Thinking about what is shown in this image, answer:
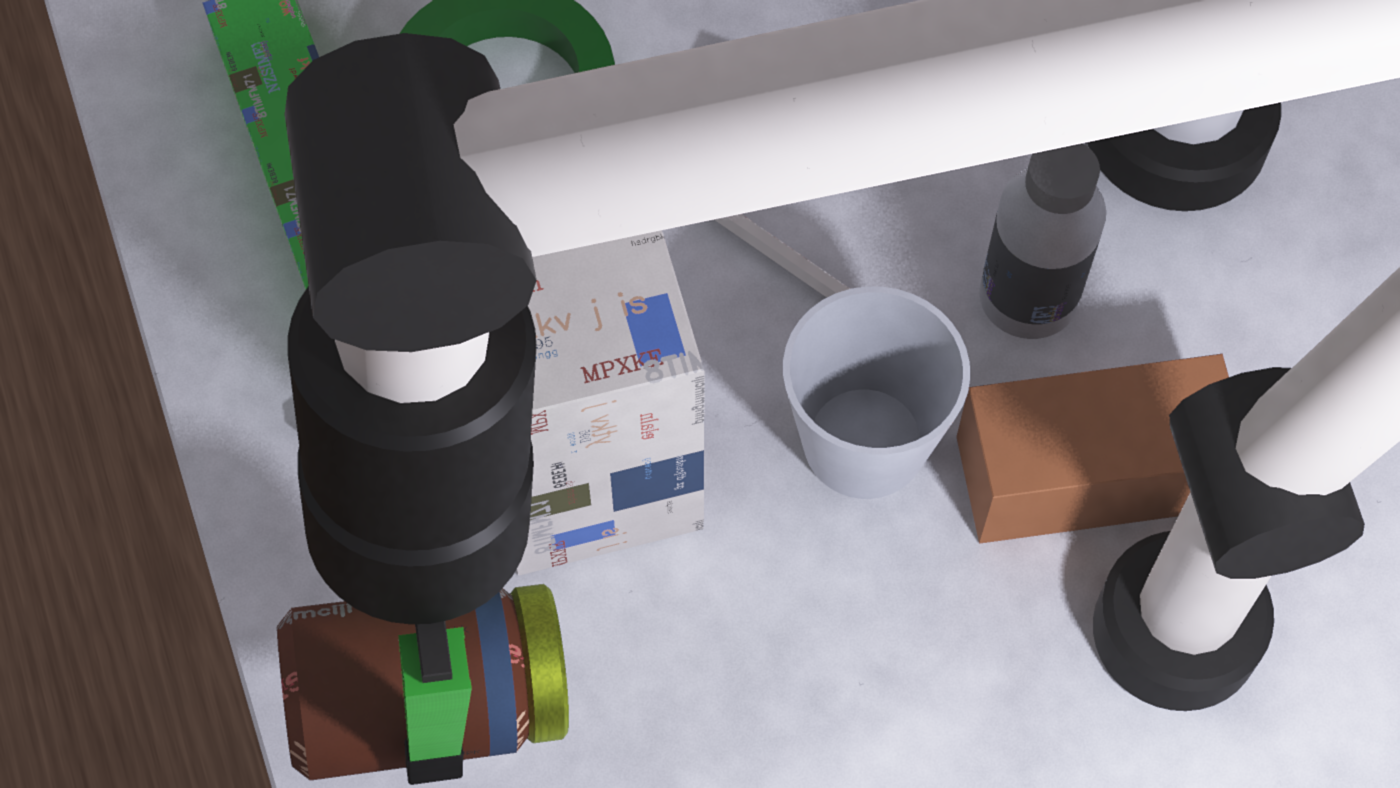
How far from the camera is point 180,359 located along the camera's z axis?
3.454 ft

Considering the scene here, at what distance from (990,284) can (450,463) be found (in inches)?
18.13

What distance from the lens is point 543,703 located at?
836 millimetres

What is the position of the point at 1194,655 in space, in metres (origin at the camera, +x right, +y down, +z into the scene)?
(0.208, 0.110, 0.954)

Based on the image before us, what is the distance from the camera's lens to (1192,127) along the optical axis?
1.05 meters

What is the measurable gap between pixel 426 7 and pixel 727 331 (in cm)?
22.2

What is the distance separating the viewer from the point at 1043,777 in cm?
96.8

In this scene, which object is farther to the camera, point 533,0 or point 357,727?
point 533,0

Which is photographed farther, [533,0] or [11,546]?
[11,546]

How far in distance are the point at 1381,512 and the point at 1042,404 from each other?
0.554 ft

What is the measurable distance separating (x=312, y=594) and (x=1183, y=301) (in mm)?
424

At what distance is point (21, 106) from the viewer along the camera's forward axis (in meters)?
2.18

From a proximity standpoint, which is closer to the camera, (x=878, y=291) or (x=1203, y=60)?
(x=1203, y=60)

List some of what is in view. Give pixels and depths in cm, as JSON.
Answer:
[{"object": "bottle", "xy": [1043, 243], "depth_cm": 98.2}, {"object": "cup", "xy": [873, 387], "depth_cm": 104.0}]

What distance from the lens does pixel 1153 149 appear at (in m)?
1.06

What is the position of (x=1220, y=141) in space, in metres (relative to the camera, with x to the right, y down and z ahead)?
(0.243, -0.118, 1.063)

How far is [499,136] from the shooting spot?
55.3 centimetres

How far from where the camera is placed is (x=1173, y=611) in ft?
3.04
